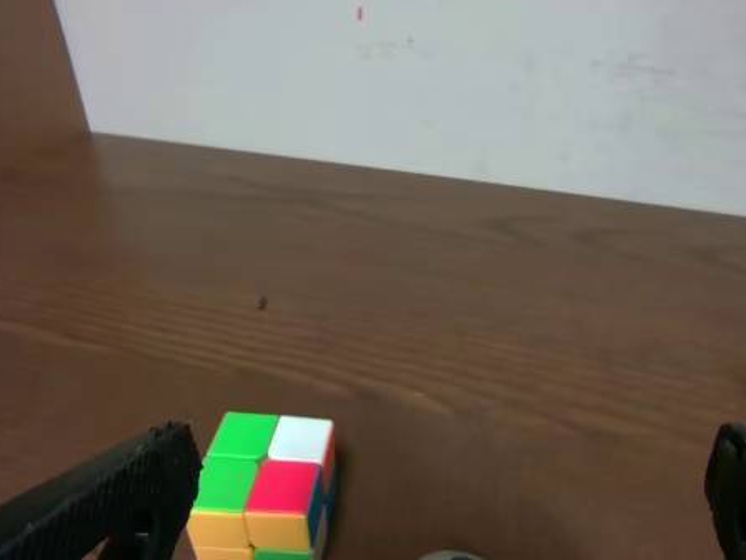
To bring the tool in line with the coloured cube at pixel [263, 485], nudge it left.
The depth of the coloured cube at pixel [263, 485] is 0.216 metres.
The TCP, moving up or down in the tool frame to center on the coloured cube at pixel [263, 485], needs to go 0.104 metres down.
